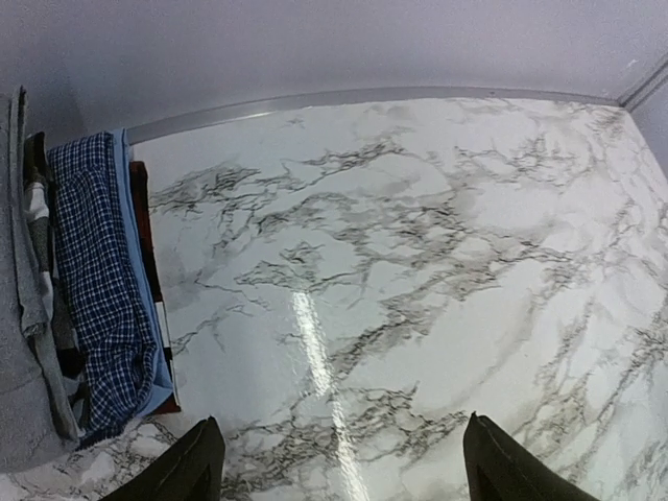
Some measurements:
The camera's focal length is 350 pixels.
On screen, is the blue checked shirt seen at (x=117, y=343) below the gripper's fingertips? No
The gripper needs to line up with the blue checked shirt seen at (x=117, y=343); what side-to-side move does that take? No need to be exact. Left by 5 in
